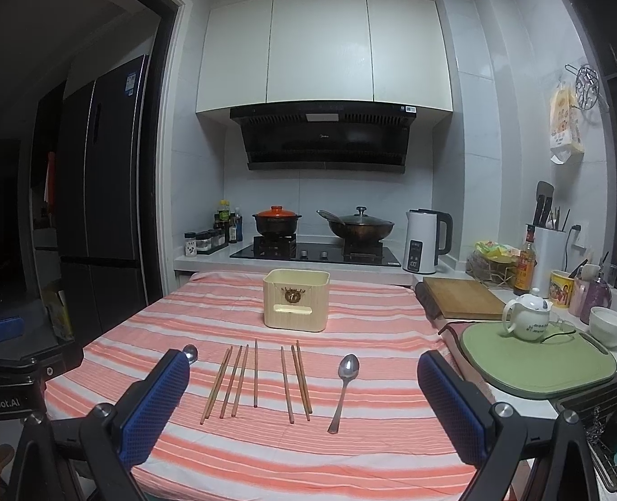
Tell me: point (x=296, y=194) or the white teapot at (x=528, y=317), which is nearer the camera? white teapot at (x=528, y=317)
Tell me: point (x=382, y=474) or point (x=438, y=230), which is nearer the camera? point (x=382, y=474)
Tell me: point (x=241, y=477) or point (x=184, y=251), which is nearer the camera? point (x=241, y=477)
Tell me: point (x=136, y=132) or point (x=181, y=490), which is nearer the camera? point (x=181, y=490)
